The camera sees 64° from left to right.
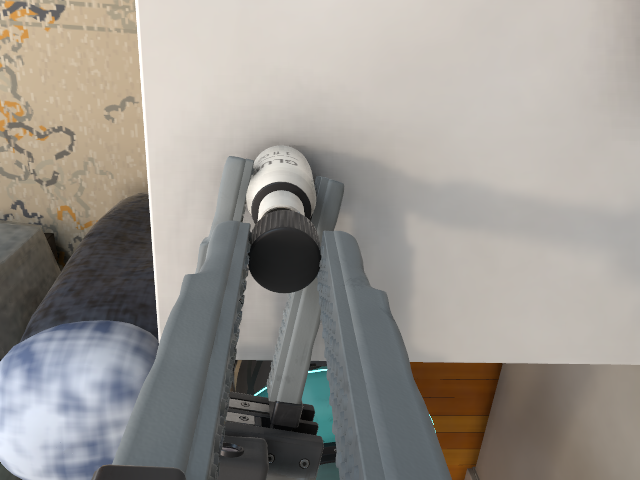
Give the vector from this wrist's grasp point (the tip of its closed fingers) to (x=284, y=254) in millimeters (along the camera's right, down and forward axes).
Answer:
(1, 1, -10)

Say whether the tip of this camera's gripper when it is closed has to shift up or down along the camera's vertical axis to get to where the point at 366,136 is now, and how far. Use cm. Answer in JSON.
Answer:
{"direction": "up", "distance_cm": 5.2}

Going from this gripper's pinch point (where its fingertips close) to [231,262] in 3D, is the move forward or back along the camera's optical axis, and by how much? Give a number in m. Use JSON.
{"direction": "back", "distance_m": 0.031}

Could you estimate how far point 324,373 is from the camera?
2.569 ft

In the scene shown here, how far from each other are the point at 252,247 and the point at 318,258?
0.068 feet

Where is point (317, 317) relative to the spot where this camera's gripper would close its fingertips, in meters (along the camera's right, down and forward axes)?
(0.011, 0.030, 0.051)

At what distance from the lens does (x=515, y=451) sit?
1.144m

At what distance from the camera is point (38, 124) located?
0.928 metres

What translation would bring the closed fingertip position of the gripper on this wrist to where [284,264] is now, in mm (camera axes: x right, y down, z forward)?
(1, 5, -9)

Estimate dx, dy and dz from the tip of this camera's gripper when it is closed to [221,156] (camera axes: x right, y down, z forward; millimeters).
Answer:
(-35, -42, 72)

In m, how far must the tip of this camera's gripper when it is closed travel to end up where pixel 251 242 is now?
0.013

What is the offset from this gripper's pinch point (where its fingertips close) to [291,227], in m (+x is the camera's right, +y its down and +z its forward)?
(0.003, -0.007, -0.012)

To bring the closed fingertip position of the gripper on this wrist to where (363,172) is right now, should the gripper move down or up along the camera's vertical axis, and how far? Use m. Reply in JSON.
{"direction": "up", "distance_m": 0.036}

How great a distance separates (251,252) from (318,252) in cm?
2.1

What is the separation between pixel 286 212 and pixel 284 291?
0.085ft

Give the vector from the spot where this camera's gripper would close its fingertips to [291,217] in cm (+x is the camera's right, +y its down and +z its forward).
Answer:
(0.2, -1.0, -0.5)

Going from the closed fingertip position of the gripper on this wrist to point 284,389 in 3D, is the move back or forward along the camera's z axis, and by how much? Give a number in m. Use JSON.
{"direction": "forward", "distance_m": 0.053}

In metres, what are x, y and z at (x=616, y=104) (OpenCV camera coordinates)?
(0.141, -0.065, 0.243)

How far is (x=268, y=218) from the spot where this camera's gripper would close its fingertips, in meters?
0.012

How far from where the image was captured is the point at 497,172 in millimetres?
253
